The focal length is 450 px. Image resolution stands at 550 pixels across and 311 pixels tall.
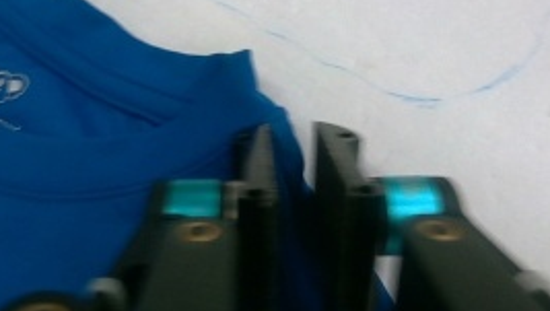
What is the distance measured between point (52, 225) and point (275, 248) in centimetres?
5.1

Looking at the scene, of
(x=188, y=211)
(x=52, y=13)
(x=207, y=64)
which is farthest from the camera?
(x=52, y=13)

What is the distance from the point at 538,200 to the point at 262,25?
0.291 feet

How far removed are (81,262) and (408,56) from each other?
4.06 inches

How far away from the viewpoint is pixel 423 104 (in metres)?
0.13

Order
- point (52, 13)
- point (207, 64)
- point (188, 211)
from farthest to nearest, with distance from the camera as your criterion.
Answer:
point (52, 13)
point (207, 64)
point (188, 211)

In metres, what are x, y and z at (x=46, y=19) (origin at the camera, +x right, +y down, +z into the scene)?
(-0.069, -0.041, 0.131)

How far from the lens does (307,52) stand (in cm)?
13.4

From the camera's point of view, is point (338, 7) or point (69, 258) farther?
point (338, 7)

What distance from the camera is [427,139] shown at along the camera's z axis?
0.12 metres

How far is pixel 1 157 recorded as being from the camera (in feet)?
0.32

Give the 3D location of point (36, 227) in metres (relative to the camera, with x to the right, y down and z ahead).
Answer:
(-0.052, 0.016, 0.093)

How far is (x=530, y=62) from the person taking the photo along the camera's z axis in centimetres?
13.2

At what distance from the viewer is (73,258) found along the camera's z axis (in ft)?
0.30

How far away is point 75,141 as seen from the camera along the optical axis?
0.10 m

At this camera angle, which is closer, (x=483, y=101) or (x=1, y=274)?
(x=1, y=274)

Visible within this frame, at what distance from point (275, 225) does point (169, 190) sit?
0.02 m

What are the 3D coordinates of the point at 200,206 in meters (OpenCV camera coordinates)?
(-0.013, 0.009, 0.077)

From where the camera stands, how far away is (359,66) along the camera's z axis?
131mm

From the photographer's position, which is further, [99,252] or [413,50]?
[413,50]

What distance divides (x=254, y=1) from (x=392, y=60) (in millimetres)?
47

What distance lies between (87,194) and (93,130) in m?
0.02

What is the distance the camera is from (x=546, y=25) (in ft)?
0.45
